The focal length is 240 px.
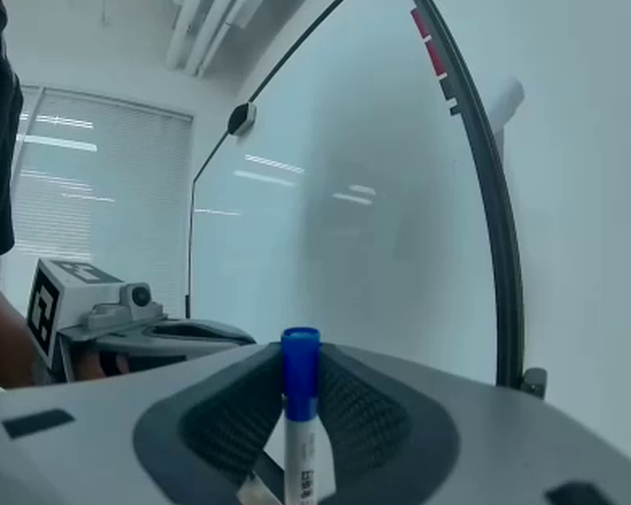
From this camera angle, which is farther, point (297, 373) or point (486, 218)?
point (486, 218)

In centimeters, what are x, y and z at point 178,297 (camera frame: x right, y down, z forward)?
(-88.5, 31.1, 145.3)

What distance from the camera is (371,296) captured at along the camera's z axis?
280mm

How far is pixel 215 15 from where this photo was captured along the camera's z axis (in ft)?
3.282

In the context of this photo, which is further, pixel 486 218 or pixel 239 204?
pixel 239 204

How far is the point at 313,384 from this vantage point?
0.365 feet

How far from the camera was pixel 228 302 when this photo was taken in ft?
2.127

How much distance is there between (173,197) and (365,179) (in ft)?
5.039

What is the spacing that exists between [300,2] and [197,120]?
1054 millimetres

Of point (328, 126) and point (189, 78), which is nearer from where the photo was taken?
point (328, 126)

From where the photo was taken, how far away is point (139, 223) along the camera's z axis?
1305 mm

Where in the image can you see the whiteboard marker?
[297,450]

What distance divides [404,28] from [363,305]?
35.2cm

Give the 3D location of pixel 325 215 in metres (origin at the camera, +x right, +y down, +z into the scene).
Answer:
(0.014, -0.053, 0.345)

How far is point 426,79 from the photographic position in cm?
21.4

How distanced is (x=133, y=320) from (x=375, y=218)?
25.6 cm

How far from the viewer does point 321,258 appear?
13.75 inches

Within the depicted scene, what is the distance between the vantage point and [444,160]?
0.209 m
